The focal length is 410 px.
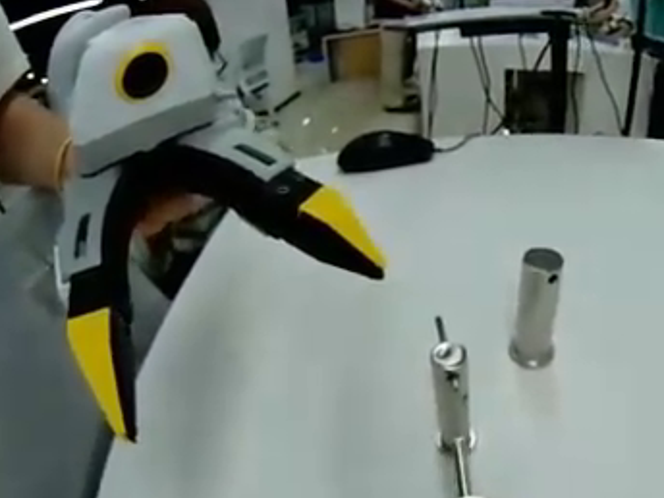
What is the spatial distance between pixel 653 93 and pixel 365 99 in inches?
118.15

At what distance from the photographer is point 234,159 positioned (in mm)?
195

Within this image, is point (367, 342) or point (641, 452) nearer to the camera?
point (641, 452)

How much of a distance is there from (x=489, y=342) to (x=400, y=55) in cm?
373.6

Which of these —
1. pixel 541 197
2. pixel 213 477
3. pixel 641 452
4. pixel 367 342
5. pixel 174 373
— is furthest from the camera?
pixel 541 197

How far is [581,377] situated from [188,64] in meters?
0.252

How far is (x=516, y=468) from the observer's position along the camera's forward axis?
147 mm

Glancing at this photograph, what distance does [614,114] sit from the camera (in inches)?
61.87

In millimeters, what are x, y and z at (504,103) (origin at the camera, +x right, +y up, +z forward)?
(782, 750, 1800)

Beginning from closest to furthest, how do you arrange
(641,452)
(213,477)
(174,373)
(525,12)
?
(641,452)
(213,477)
(174,373)
(525,12)

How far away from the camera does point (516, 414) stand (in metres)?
0.170

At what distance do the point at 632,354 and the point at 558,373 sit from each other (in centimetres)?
4.9

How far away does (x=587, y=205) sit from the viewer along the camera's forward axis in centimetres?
31.6

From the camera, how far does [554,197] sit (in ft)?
1.104

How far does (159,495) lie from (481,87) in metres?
1.972

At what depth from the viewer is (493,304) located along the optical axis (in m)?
0.238

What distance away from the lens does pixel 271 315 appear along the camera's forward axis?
0.928 feet

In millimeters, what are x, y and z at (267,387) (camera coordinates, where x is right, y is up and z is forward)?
(-41, -77, 229)

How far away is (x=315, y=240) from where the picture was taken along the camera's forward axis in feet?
0.582

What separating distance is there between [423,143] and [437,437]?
355 mm

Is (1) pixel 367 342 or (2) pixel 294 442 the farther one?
(1) pixel 367 342

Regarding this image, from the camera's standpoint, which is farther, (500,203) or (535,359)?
(500,203)

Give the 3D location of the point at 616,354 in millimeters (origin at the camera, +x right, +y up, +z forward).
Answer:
(155, -54, 180)
